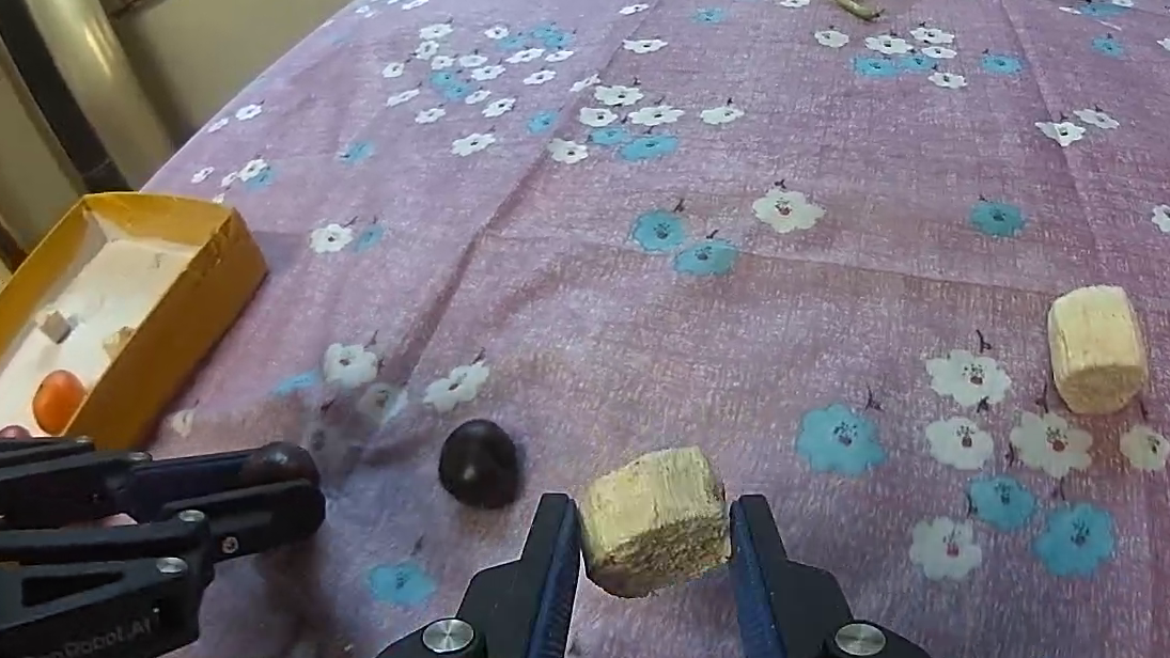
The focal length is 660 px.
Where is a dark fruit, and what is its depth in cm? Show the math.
Position in the image: (481, 461)
Opposite edges: (479, 420), (479, 507)
Size in the image = 507 − 420 = 87 px
Real size ≈ 2.6 cm
Depth = focal length × real size ÷ size in the image = 660 × 2.6 ÷ 87 = 19.7 cm
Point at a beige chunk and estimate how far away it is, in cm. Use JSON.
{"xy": [653, 525], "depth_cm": 11.0}
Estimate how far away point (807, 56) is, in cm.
34.3
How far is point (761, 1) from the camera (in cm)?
40.8
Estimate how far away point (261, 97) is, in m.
0.482
